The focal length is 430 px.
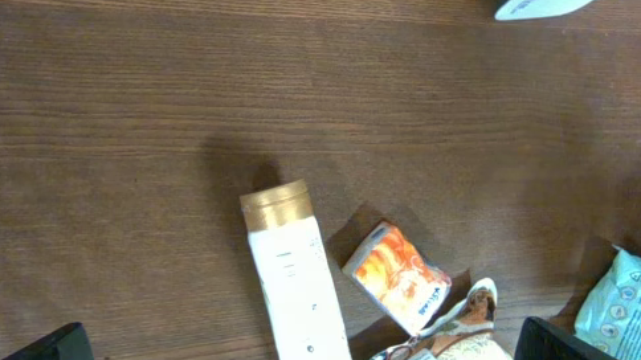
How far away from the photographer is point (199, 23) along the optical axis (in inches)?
12.40

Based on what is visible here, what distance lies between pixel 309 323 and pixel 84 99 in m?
0.219

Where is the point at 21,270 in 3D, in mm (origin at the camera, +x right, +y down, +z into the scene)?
(-204, 62, 283)

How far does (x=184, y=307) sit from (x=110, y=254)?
0.065 meters

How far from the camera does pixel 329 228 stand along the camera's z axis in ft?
1.114

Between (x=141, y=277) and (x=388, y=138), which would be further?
(x=388, y=138)

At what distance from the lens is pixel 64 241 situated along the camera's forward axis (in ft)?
0.951

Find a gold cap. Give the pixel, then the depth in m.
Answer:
[277, 205], 0.281 m

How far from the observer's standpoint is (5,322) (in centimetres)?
28.0

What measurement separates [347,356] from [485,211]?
0.176 meters

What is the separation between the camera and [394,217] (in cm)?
35.4

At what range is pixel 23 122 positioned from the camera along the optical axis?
0.931 ft

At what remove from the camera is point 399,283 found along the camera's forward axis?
32.3cm

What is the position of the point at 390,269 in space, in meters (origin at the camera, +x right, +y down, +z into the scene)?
(0.052, 0.067, 0.323)

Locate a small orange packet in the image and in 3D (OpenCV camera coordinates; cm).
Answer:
(399,275), at (5.9, 7.2, 32.3)

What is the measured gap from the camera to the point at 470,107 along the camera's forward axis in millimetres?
373

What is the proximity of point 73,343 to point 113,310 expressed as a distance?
0.241 metres

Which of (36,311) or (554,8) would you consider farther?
(554,8)

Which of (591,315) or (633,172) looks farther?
(633,172)
